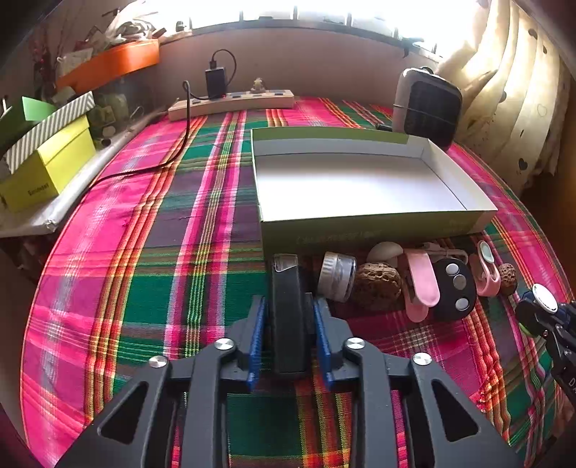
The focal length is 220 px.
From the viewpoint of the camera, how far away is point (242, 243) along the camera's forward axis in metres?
0.159

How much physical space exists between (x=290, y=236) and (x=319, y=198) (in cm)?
7.3

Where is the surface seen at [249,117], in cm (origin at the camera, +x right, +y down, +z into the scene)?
(-6.6, -21.9, 33.5)

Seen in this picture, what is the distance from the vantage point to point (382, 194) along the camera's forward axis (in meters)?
0.201

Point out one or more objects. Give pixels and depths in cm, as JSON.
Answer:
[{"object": "walnut", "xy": [376, 286], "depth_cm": 11.5}, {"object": "black round remote", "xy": [454, 288], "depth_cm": 11.7}, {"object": "long black stapler-like bar", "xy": [286, 306], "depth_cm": 10.5}, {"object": "small silver-lidded jar", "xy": [337, 275], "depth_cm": 11.6}, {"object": "pink clip", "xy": [421, 284], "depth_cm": 11.5}, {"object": "open green-and-white box", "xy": [360, 180], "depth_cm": 21.4}]

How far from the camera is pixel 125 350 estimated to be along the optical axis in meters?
0.101

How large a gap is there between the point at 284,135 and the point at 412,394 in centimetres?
24.3

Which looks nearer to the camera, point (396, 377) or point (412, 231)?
point (396, 377)

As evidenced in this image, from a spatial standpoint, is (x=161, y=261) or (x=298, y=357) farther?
(x=161, y=261)

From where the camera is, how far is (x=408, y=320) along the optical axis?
0.404 feet

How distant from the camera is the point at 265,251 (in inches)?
5.53

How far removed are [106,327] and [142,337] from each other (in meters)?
0.034

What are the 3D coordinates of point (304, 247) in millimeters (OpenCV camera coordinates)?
(11, 2, 144)

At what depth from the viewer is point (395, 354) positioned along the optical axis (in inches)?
4.31

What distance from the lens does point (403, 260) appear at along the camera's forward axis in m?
0.135

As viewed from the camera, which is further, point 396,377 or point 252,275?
point 252,275

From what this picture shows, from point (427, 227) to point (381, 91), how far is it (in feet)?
1.799

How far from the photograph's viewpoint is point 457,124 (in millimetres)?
243
